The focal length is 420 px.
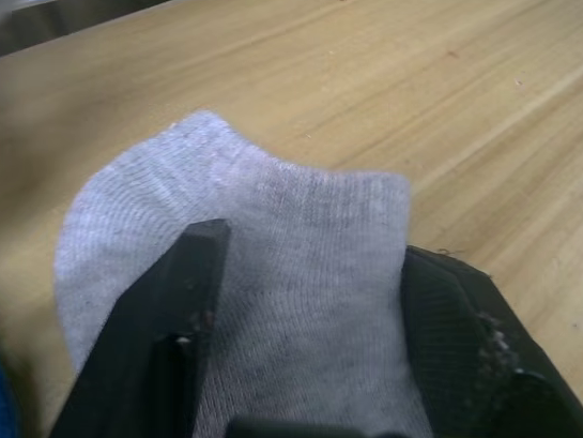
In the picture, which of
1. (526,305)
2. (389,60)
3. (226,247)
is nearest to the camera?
(226,247)

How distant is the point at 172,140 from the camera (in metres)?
0.119

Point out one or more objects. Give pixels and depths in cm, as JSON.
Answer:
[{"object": "grey sock", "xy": [265, 256], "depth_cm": 10.3}]

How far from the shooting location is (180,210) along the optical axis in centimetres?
10.8

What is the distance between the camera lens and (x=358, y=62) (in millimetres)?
181

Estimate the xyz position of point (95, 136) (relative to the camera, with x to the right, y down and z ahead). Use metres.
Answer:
(-0.067, -0.028, 0.142)

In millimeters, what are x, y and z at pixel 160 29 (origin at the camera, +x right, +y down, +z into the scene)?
(-55, -80, 174)

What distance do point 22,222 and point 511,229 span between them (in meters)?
0.158

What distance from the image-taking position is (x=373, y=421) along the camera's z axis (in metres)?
0.086

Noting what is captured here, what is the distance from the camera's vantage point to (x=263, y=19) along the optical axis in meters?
0.189

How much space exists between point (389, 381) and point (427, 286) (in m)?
0.023

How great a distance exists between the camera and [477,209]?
14.7 cm

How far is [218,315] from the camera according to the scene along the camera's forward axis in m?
0.093

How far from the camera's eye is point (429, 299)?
85 mm

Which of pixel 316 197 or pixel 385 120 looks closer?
pixel 316 197

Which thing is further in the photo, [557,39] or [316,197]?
[557,39]

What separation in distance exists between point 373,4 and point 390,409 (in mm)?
185

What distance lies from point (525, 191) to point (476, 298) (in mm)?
98
